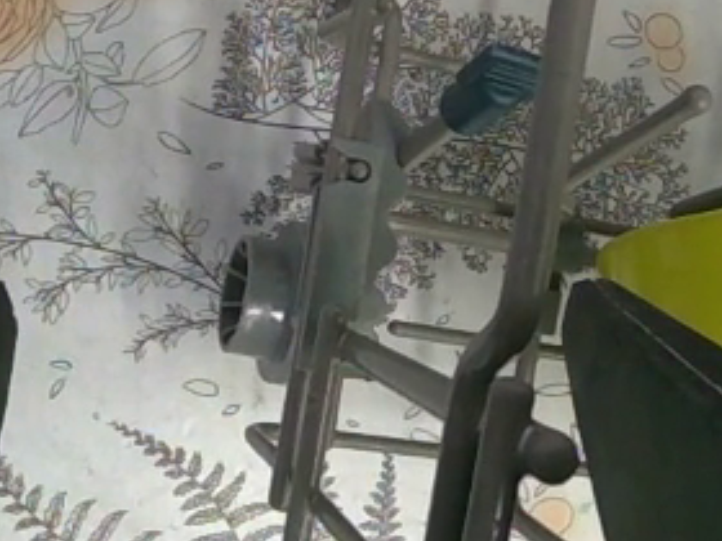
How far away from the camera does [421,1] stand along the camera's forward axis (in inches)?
10.90

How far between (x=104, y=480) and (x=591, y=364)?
6.28 inches

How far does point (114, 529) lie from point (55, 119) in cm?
9.8

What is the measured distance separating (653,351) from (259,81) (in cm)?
16.8

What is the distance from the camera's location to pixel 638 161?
0.30 m

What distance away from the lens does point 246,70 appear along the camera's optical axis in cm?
26.6

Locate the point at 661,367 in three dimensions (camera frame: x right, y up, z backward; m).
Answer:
(0.030, -0.009, -0.115)

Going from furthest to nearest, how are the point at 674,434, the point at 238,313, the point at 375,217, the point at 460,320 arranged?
1. the point at 460,320
2. the point at 238,313
3. the point at 375,217
4. the point at 674,434

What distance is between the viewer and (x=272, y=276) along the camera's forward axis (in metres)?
0.24

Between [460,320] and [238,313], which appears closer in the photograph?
[238,313]

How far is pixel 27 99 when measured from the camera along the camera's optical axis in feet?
0.82

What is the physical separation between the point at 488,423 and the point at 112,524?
17.4 cm

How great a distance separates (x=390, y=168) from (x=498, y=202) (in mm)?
102

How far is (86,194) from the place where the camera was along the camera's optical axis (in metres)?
0.26

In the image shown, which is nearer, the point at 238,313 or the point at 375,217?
the point at 375,217

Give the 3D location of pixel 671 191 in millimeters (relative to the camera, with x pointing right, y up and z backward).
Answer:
(83, 22, -302)

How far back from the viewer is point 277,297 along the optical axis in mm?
239

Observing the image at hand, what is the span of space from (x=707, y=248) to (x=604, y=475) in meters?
0.07

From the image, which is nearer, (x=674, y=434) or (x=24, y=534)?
(x=674, y=434)

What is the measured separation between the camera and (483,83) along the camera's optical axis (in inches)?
6.32

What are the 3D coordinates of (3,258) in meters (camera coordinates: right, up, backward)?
(-0.083, 0.003, -0.254)

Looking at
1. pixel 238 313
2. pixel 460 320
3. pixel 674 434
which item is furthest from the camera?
pixel 460 320

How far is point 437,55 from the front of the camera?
280 mm
